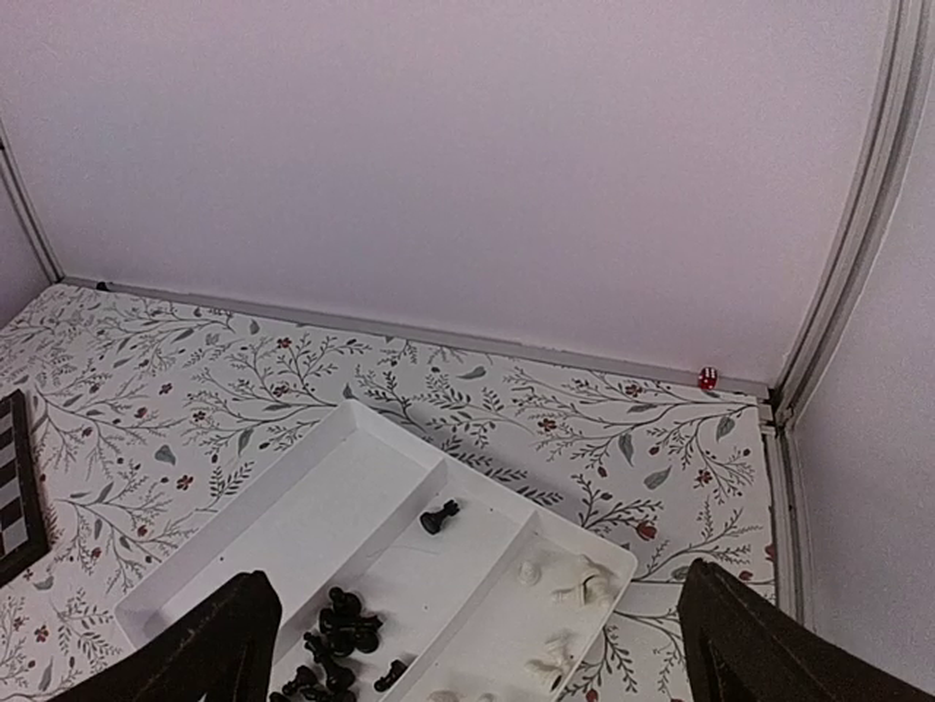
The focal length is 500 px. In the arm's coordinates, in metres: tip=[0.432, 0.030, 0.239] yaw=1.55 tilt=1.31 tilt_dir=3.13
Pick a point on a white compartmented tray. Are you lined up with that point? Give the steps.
White compartmented tray: at (329, 518)
Going straight down, the gripper lands: below the picture
Error right in the picture ~ -0.119 m
Error up in the picture ~ 0.154 m
Picture right, in the arm's axes = (cos(yaw), sin(yaw)) = (cos(1.55), sin(1.55)) = (0.021, 1.000)
Picture up, in the arm's axes = (-sin(yaw), cos(yaw)) = (-1.000, 0.021)
Move = error right * picture right + error up * picture up = -0.119 * (0.021, 1.000) + 0.154 * (-1.000, 0.021) = (-0.156, -0.116) m
New position = tip + move = (0.432, 0.030) + (-0.156, -0.116) = (0.276, -0.086) m
Length of the move = sqrt((-0.156)**2 + (-0.116)**2) = 0.194 m
Lined up (within 0.02 m)? 0.194 >= 0.02, so no
